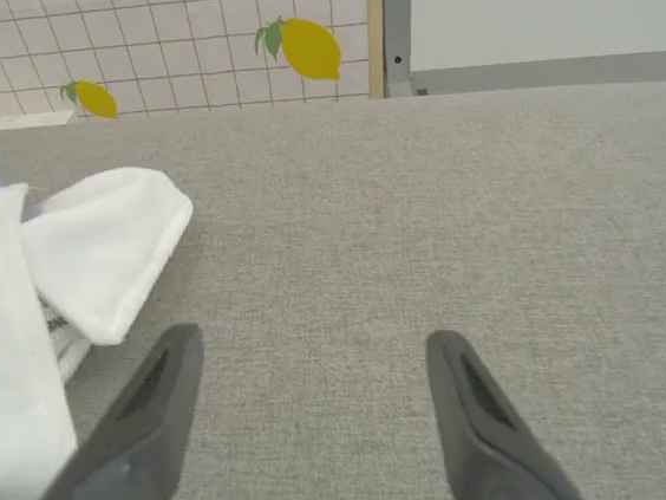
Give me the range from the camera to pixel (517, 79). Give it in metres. 1.087 m
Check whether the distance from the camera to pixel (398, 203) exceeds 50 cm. no
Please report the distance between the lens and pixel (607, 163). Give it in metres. 0.296 m
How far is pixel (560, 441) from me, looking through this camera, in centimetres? 17.9 cm
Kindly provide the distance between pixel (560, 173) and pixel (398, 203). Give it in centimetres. 8.1 cm
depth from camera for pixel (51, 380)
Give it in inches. 5.8 in
